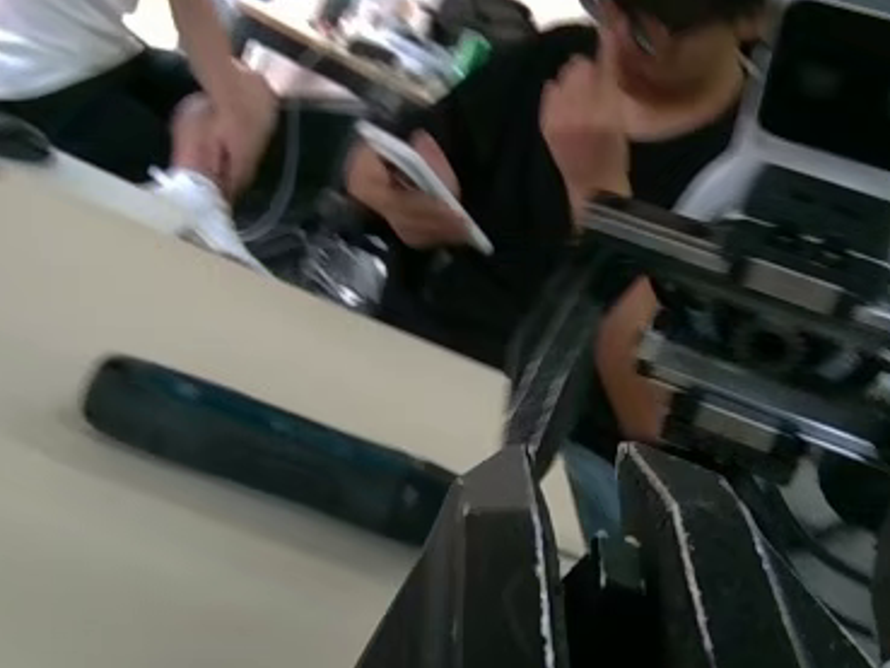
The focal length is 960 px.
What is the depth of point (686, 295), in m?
0.207
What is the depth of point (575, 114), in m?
0.899
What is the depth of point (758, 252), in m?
0.193
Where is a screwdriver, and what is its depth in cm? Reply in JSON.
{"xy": [266, 449], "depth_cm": 40.4}
